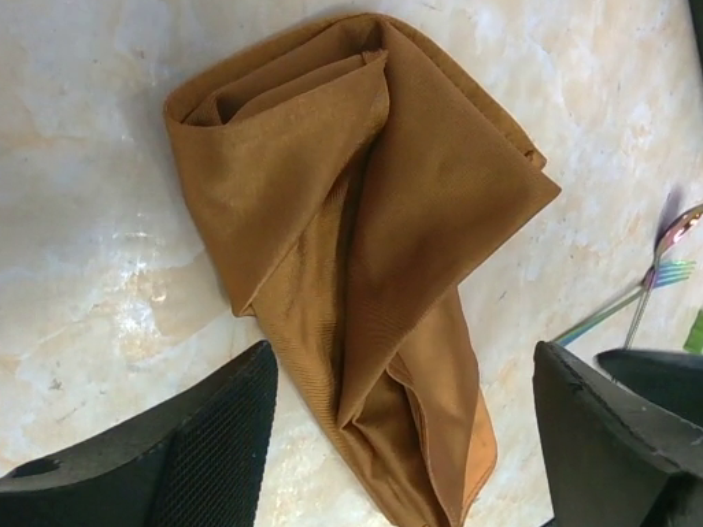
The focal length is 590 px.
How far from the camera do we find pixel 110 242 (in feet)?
0.567

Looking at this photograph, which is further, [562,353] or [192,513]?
[562,353]

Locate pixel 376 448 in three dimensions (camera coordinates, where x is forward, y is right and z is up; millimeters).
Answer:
(261, 11, -82)

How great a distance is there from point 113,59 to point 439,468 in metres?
0.207

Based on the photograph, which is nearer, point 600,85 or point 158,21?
point 158,21

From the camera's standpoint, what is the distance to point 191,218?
18.4 cm

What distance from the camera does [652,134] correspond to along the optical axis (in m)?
0.395

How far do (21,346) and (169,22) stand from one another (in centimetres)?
9.6

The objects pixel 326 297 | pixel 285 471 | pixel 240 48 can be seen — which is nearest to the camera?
pixel 240 48

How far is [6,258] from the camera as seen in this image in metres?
0.157

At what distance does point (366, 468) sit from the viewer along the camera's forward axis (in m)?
0.269

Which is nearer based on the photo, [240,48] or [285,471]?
[240,48]

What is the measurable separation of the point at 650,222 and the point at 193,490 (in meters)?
0.440

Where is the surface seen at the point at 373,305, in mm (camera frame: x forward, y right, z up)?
(219, 8, -16)

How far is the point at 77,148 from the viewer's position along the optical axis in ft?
0.522

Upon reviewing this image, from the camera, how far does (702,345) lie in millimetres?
636

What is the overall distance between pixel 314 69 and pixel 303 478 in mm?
174

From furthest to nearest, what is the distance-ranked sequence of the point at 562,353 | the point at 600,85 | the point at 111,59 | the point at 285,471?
the point at 600,85 → the point at 285,471 → the point at 111,59 → the point at 562,353

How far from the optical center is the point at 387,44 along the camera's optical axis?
0.191 meters

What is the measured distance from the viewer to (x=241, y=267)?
0.186 m

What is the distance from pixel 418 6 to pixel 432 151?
6.3cm

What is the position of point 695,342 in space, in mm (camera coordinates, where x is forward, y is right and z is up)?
(639, 393, -91)

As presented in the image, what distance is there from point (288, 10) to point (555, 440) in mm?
146
